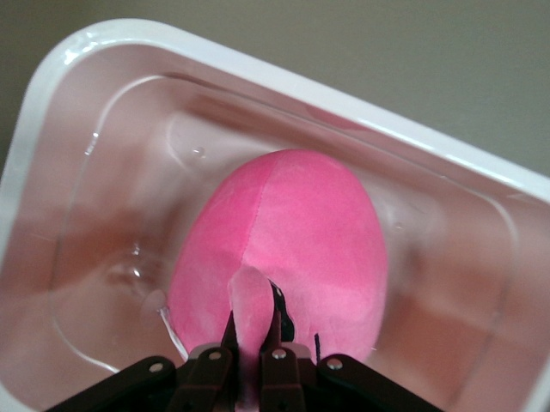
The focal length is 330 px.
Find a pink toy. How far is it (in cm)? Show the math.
Location: (290, 221)
Opposite edges: (170, 315), (380, 230)
Size in the image = sqrt((380 - 170)^2 + (315 - 230)^2) = 227 px
True size ≈ 14.4 cm
Distance from the camera = focal length * true size / size in the image = 330 * 14.4 / 227 = 20.9 cm
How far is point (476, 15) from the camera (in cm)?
30.3
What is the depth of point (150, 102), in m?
0.250
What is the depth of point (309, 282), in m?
0.183
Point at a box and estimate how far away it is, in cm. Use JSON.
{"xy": [142, 112], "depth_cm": 25.1}
